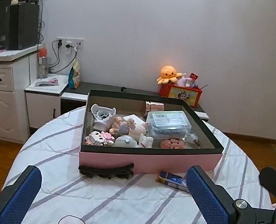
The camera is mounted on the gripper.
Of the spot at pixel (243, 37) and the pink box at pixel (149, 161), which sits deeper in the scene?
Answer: spot at pixel (243, 37)
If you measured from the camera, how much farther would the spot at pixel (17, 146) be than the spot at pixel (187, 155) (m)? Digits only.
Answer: 0.840
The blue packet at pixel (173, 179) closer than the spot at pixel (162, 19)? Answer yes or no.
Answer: yes
